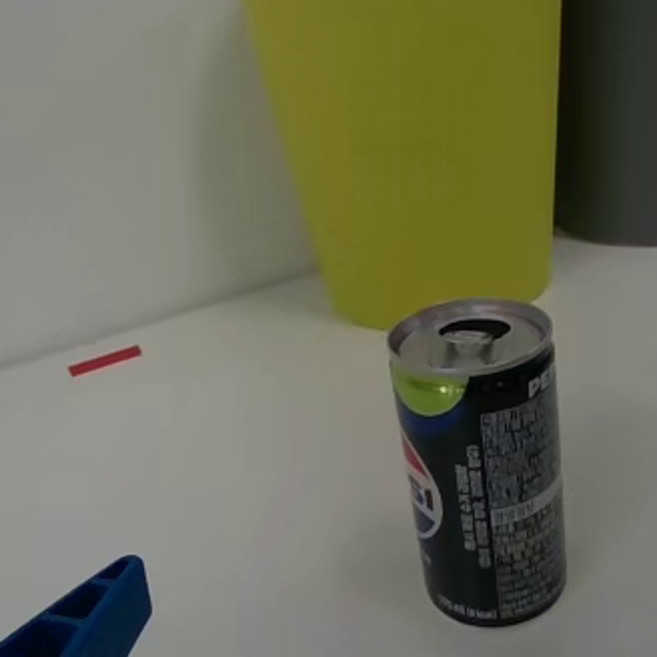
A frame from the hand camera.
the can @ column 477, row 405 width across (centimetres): 5
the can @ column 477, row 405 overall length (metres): 0.11
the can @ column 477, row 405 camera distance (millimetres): 235
